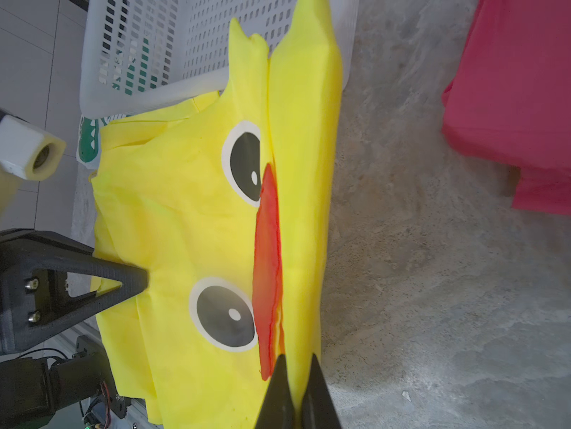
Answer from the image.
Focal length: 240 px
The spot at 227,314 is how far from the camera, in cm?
about 18 cm
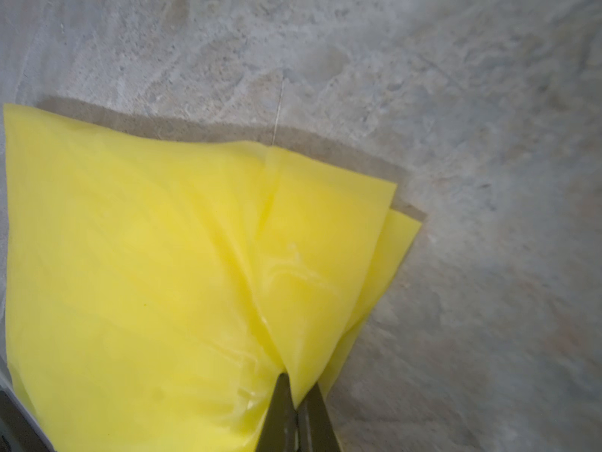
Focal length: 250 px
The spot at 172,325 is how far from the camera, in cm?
about 11 cm
